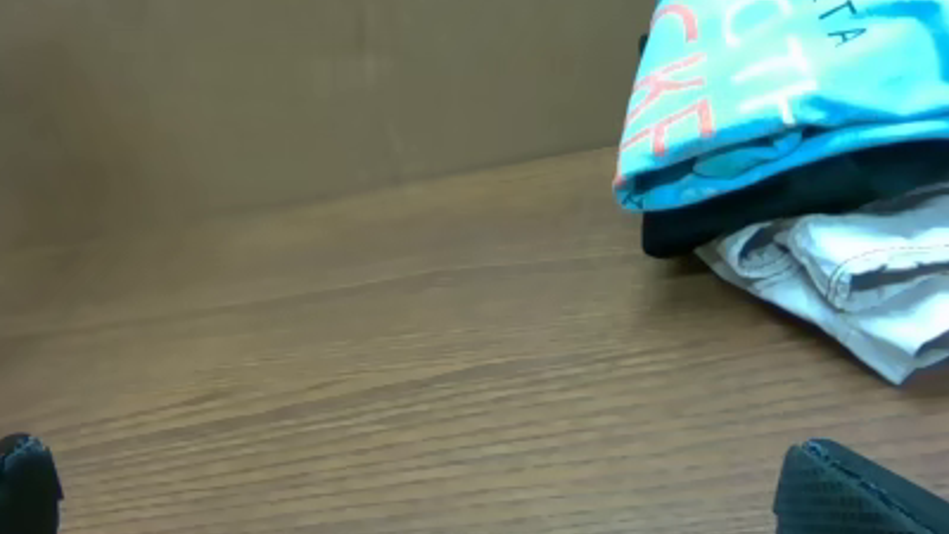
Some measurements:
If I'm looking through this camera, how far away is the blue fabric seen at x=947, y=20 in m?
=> 0.311 m
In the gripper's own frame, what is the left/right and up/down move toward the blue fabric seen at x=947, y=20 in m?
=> 0.215 m right, 0.007 m up
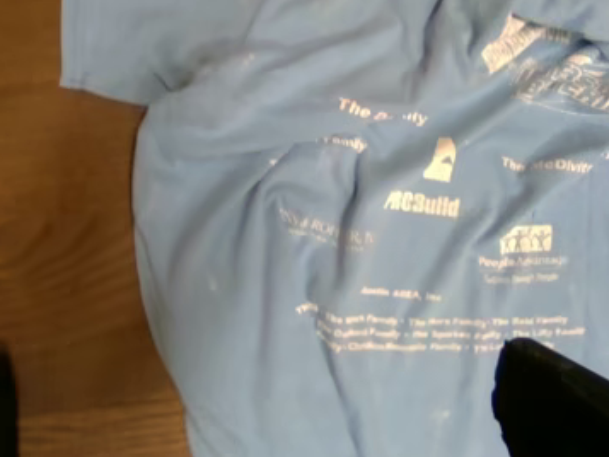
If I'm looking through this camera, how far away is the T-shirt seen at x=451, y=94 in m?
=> 0.378 m
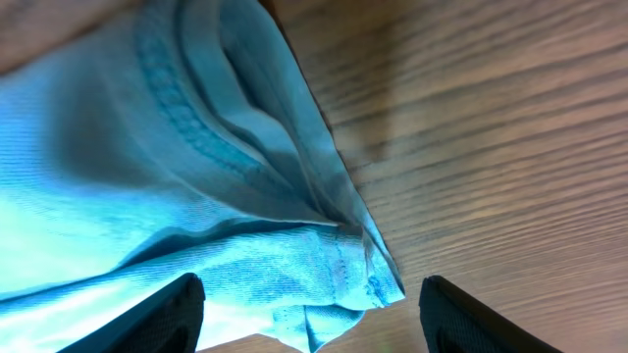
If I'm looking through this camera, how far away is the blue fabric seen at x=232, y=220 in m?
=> 0.112 m
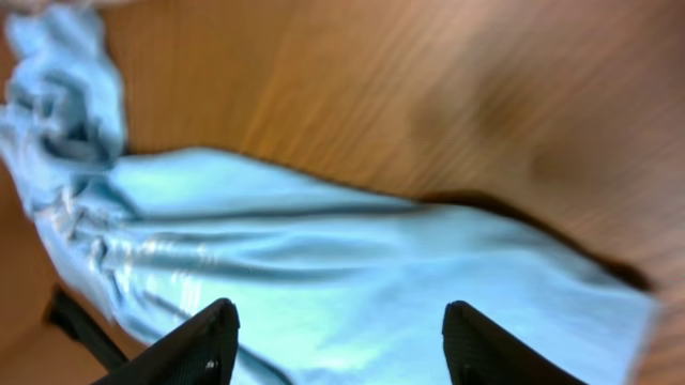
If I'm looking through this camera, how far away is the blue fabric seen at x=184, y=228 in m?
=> 0.303 m
